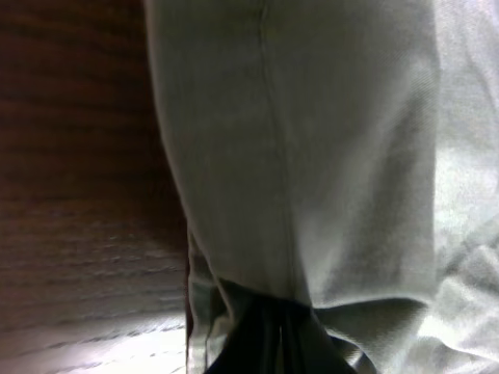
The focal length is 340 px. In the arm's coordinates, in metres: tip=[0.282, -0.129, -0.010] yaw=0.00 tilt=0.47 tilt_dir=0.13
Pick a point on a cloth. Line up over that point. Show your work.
Cloth: pixel (378, 124)
Spot straight below the gripper: (270, 299)
Error right in the picture ≈ 0.030 m
Error up in the picture ≈ 0.049 m
Picture right, in the arm's axes = (cos(yaw), sin(yaw)) = (cos(0.00), sin(0.00)) = (1.000, 0.000)
Picture up, in the arm's axes = (-sin(yaw), cos(yaw)) = (0.000, 1.000)
Move = error right * picture right + error up * picture up = 0.030 * (1.000, 0.000) + 0.049 * (0.000, 1.000) = (0.030, 0.049) m
Goal = tip + move = (0.282, -0.129) + (0.030, 0.049) = (0.312, -0.080) m
Length of the move = sqrt(0.030^2 + 0.049^2) = 0.057 m
Lined up to begin with (within 0.02 m)? 0.057 >= 0.02, so no
